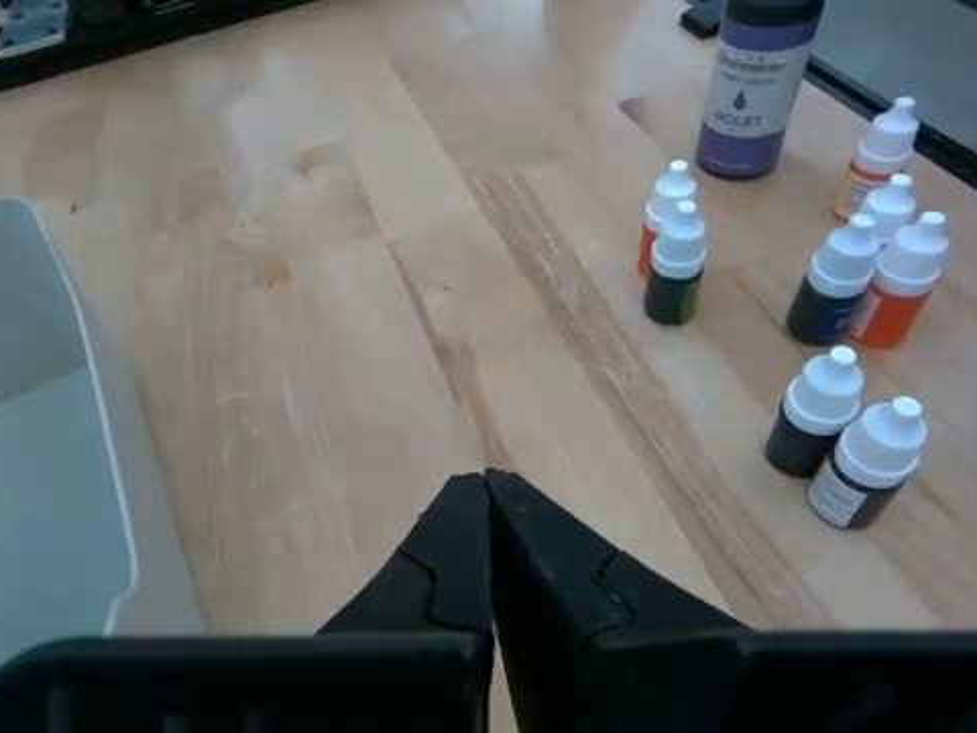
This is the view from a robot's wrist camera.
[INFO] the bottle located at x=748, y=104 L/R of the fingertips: right
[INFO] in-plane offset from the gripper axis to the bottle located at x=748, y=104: 12.3 centimetres to the right / 6.8 centimetres up
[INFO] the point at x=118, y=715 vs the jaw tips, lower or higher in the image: lower
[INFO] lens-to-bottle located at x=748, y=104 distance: 26.5 centimetres
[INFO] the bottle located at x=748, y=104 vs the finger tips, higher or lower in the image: higher
